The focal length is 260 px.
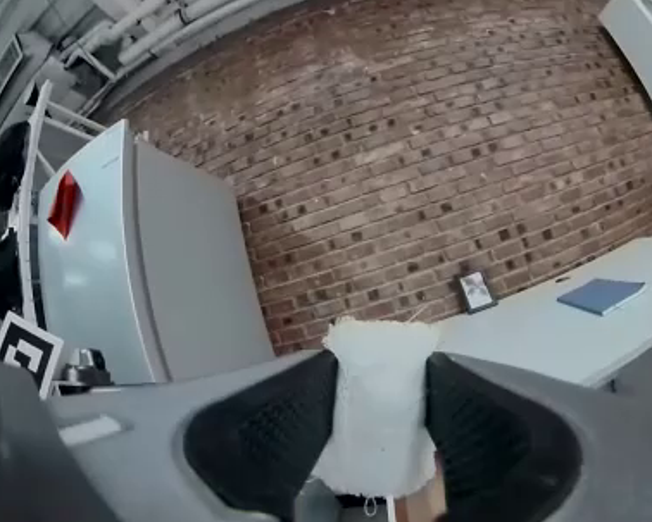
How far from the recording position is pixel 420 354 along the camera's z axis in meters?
0.10

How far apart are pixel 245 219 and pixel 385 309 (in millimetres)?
704

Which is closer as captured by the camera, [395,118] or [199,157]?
[395,118]

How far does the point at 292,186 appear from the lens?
1087 millimetres

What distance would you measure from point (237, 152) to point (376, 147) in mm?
654

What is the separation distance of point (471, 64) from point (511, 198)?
25.92 inches

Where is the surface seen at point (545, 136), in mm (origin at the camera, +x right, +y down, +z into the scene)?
(907, -516, 772)

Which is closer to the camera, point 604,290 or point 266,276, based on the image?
point 604,290

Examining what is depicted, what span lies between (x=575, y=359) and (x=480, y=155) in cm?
83.2

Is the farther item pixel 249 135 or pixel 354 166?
pixel 249 135

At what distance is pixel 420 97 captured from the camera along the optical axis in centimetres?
92.7

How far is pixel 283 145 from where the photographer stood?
1101mm

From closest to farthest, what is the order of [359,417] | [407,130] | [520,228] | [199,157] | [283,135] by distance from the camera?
[359,417] < [520,228] < [407,130] < [283,135] < [199,157]

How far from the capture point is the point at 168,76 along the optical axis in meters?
1.35

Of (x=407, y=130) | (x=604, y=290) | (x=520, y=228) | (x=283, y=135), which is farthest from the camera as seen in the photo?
(x=283, y=135)

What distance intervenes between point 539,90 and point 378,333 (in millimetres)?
1368

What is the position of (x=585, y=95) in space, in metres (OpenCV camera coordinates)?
(1.178, -0.764, 0.689)

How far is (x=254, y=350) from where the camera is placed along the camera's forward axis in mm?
916

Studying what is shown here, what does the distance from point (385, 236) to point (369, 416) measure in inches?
36.16

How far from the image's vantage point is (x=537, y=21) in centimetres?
72.7

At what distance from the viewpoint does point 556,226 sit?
0.78 m

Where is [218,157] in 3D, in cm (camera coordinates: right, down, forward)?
(-53.4, -48.3, 120.0)

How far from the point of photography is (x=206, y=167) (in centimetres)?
121.9
